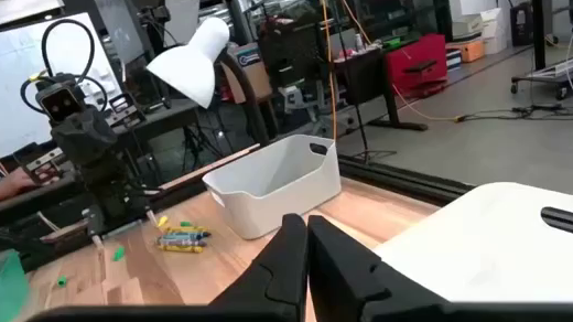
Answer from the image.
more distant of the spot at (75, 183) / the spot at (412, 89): the spot at (412, 89)
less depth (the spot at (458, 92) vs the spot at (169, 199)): the spot at (169, 199)
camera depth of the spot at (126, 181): 69.9 centimetres
